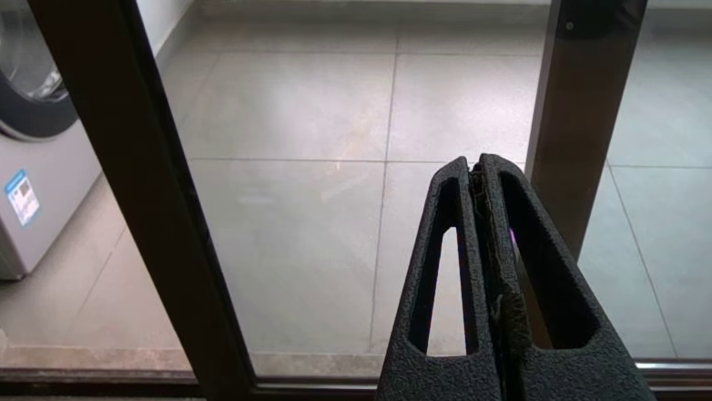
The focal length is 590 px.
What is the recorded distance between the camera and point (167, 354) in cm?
117.7

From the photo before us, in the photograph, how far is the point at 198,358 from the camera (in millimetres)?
936

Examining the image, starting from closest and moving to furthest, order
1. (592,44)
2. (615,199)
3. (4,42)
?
(592,44), (615,199), (4,42)

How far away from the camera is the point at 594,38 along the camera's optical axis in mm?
541

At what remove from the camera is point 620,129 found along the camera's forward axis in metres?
0.61

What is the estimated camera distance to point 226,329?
88.1 cm

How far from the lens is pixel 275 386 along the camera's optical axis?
1.03m

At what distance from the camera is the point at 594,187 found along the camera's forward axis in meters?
0.68

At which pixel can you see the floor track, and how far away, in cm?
(80, 390), 112.0 cm

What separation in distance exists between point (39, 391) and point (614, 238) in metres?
1.02

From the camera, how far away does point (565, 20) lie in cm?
53.4

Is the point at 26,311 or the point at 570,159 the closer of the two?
the point at 570,159

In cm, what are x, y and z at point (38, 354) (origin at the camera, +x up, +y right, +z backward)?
(-29.2, -60.1, -119.7)

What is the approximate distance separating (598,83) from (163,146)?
18.31 inches

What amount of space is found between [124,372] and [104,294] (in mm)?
232

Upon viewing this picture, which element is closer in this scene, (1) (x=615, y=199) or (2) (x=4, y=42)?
(1) (x=615, y=199)

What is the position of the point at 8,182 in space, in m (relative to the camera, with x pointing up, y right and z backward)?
(0.036, -0.671, -1.224)

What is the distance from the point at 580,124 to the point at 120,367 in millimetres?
954
